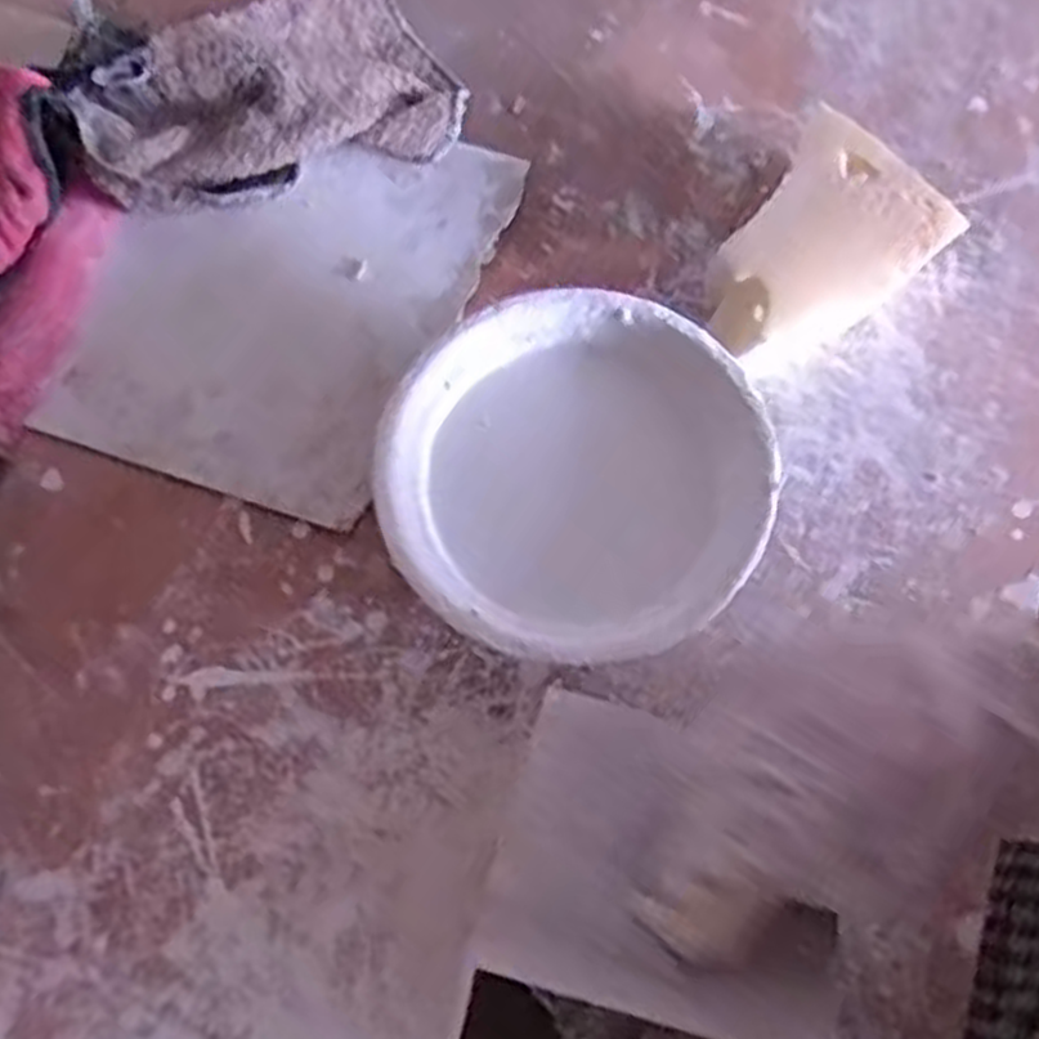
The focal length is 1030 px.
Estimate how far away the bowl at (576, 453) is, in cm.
47.7
